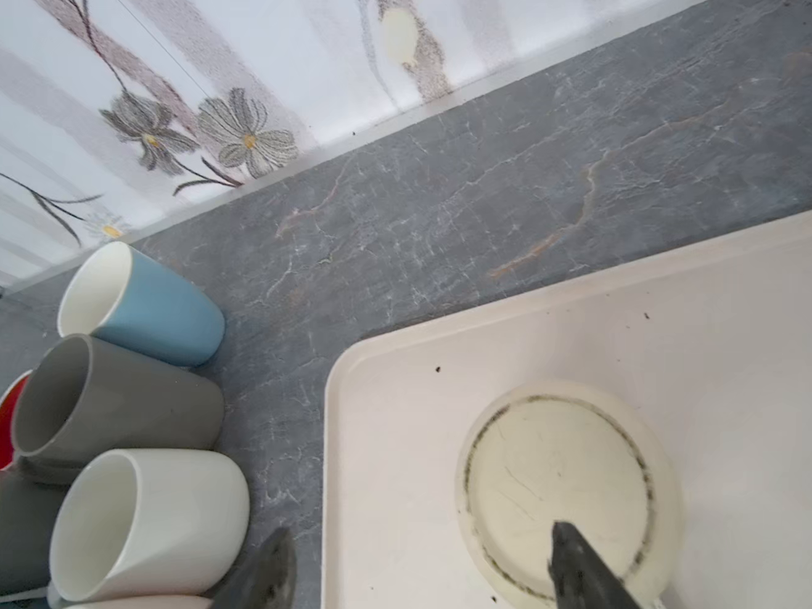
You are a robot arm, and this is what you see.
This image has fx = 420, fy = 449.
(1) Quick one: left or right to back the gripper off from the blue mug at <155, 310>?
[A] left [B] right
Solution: B
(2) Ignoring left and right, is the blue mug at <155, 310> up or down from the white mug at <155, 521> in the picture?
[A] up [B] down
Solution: A
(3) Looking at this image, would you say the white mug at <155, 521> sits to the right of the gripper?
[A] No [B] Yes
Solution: A
